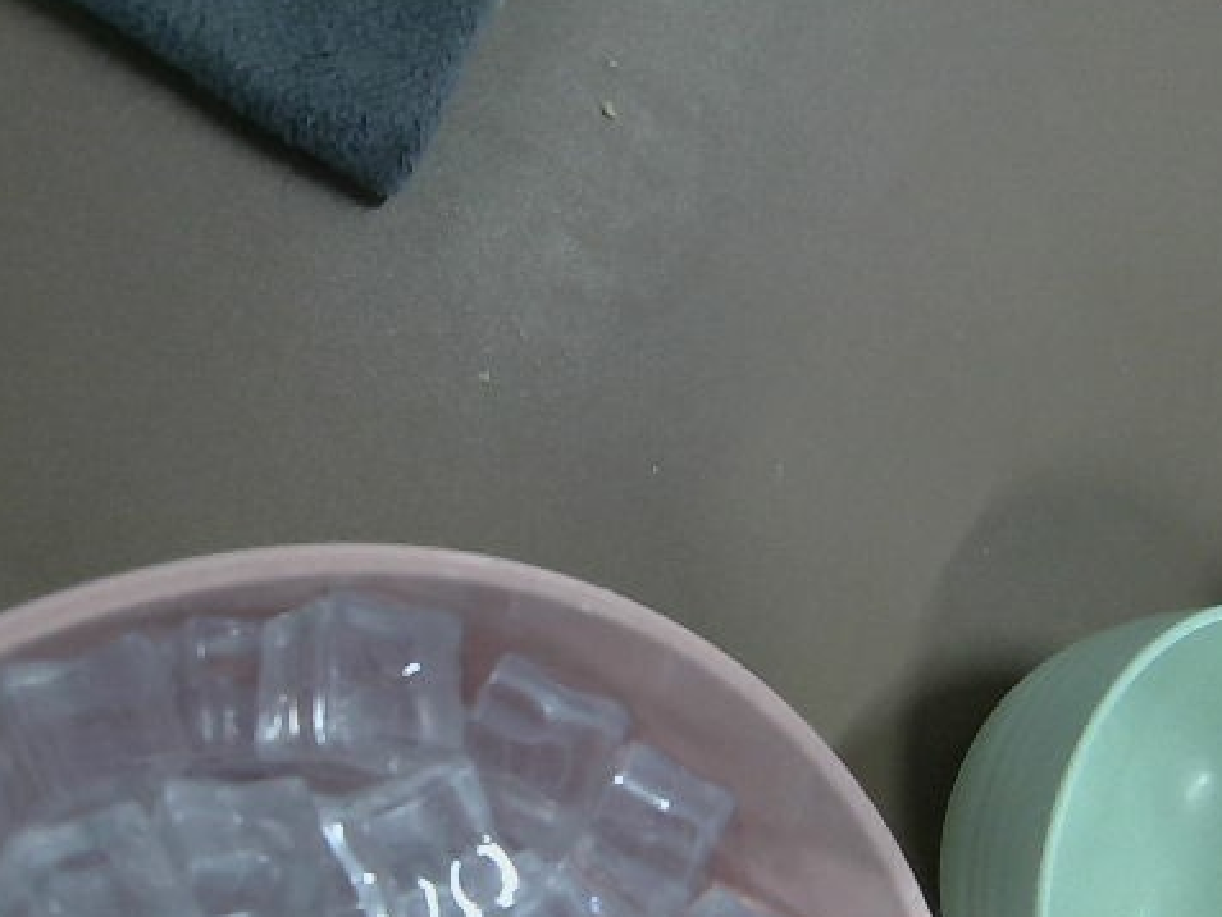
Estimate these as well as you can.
open gripper how much for the ice located at <546, 738>?
(A) 3 in (B) 1 in (C) 2 in (D) 6 in
(B)
The pale green bowl located at <1143, 833> and the ice located at <546, 738>: which is further from the camera?
(A) the pale green bowl (B) the ice
(A)
Estimate depth: the pink bowl located at <808, 846>.
(A) 7 in (B) 5 in
(A)
